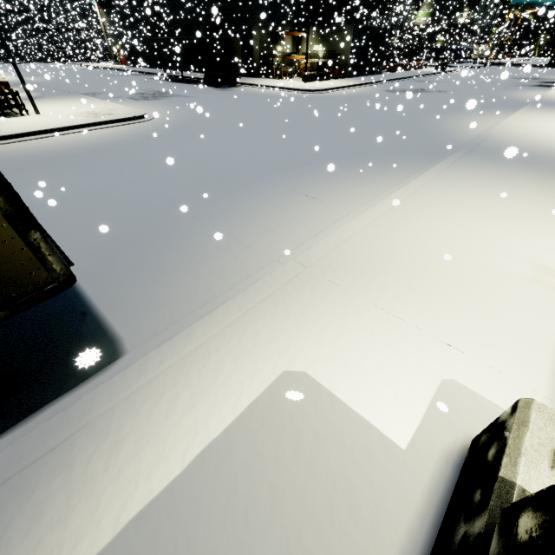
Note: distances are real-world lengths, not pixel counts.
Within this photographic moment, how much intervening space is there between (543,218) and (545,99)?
23749 millimetres

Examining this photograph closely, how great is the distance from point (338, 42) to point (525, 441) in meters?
43.0

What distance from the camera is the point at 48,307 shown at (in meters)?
4.62

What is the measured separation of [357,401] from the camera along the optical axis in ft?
10.3

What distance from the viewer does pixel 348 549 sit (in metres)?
2.21

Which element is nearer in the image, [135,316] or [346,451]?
[346,451]

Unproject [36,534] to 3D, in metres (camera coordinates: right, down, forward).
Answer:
(-1.98, 2.11, 2.28)

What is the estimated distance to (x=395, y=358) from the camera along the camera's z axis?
3.57 meters

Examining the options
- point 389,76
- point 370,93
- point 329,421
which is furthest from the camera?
point 389,76

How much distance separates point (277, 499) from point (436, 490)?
144 centimetres

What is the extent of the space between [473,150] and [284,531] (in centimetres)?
1333

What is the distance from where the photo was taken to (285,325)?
3.99m

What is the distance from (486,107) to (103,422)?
27185mm

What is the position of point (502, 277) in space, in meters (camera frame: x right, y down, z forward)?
(3.92, 0.01, 4.83)

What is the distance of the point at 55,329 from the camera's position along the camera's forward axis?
4250 mm

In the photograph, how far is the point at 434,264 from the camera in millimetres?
5125

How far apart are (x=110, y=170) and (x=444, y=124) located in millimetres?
16916

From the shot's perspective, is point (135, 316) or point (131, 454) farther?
point (135, 316)

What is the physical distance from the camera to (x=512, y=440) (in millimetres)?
2010

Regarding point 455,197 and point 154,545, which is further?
point 455,197

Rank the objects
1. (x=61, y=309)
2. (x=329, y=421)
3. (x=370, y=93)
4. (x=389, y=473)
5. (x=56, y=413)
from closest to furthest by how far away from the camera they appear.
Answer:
(x=389, y=473)
(x=329, y=421)
(x=56, y=413)
(x=61, y=309)
(x=370, y=93)

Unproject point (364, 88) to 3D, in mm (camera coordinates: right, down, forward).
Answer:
(8794, -19031, 28000)

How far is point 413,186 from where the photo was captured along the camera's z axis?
7.92 meters
